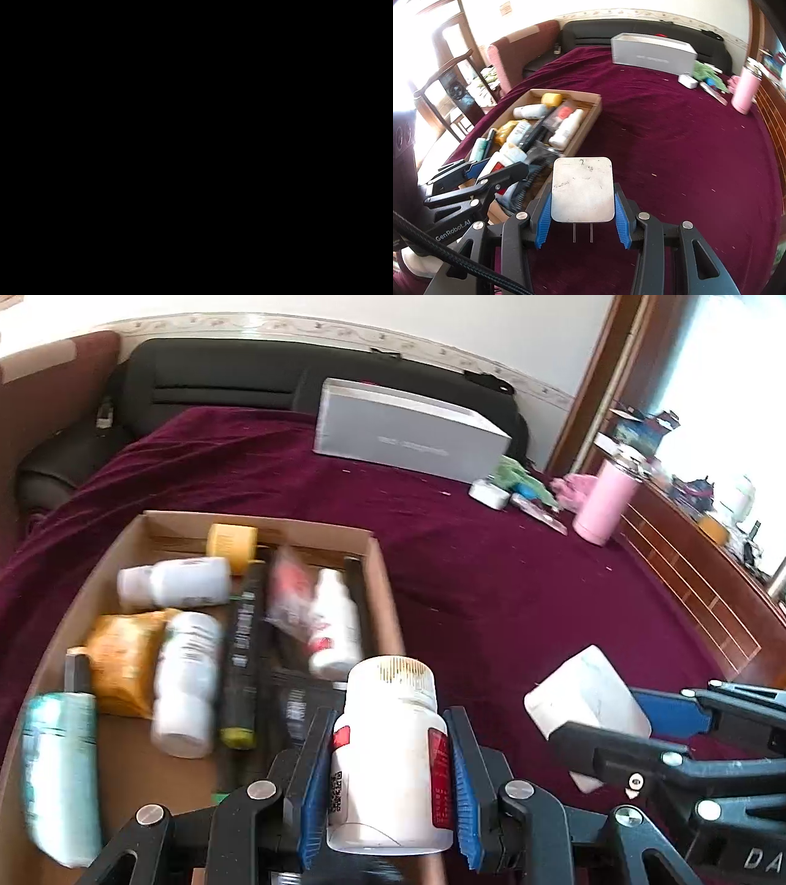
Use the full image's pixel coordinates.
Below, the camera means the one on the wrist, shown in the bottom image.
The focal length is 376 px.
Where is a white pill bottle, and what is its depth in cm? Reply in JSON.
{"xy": [388, 761], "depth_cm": 9.2}
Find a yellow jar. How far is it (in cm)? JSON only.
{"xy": [232, 543], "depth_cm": 24.8}
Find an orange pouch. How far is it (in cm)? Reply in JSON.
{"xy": [124, 662], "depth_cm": 16.1}
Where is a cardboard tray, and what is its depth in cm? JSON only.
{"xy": [379, 578], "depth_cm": 26.8}
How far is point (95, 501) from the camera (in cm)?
28.1
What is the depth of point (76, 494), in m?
0.277
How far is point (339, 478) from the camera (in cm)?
44.8
